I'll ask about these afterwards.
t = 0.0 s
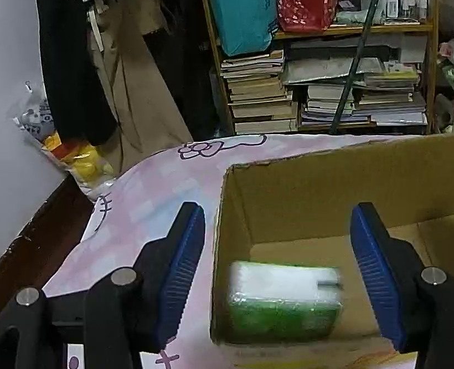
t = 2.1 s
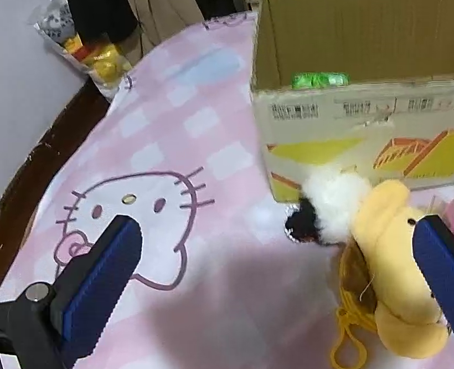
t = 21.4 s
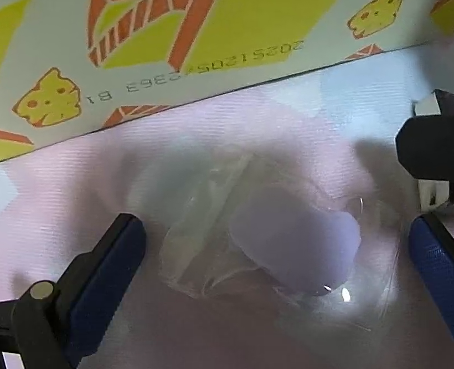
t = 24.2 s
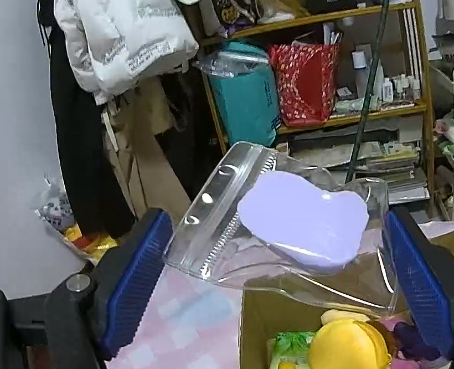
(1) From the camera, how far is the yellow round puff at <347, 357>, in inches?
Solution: 10.2 inches.
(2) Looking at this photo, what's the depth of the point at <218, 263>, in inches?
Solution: 4.4 inches.
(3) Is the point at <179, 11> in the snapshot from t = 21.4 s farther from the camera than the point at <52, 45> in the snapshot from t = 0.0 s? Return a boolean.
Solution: False
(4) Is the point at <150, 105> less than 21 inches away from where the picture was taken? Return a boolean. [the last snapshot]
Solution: False
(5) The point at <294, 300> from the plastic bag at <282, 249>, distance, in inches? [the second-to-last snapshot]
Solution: 0.8 inches.
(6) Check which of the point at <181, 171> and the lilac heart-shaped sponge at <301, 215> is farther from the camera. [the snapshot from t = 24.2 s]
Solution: The point at <181, 171>.
